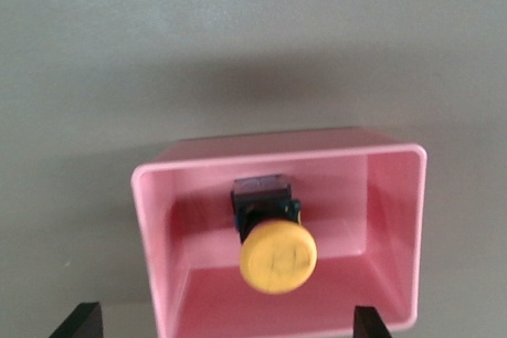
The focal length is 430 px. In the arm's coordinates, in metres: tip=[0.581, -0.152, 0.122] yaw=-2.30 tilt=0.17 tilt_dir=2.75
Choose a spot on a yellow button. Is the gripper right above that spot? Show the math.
Yellow button: at (277, 254)
Going straight down, the gripper lands at: (231, 221)
Gap right in the image ≈ 0.023 m
Gap up in the image ≈ 0.002 m
Image right, in the arm's axes = (cos(yaw), sin(yaw)) = (cos(-2.30), sin(-2.30)) = (-0.666, -0.746)
Image up, in the arm's axes = (-sin(yaw), cos(yaw)) = (0.746, -0.666)
Move = gap right * image right + gap up * image up = 0.023 * (-0.666, -0.746) + 0.002 * (0.746, -0.666) = (-0.014, -0.018) m
Goal = tip + move = (0.581, -0.152) + (-0.014, -0.018) = (0.567, -0.170) m
Length of the move = sqrt((-0.014)^2 + (-0.018)^2) = 0.023 m
Lined up (within 0.02 m)? 0.023 >= 0.02, so no
